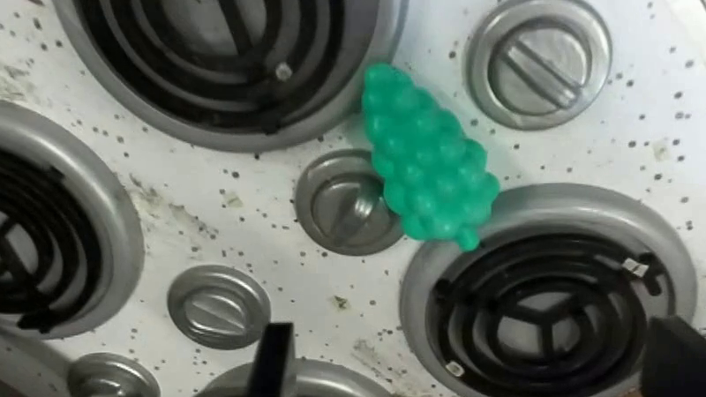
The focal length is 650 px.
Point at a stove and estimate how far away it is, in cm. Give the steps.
Position in the image: (229, 40)
Edge pixels: (77, 50), (393, 50)
Span in the image = 393 - 77 = 316 px
Physical span ~ 12.1 cm
Distance = focal length * physical span / span in the image = 650 * 12.1 / 316 = 24.9 cm
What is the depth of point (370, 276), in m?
0.311
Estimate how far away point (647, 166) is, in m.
0.266
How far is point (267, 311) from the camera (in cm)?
32.7
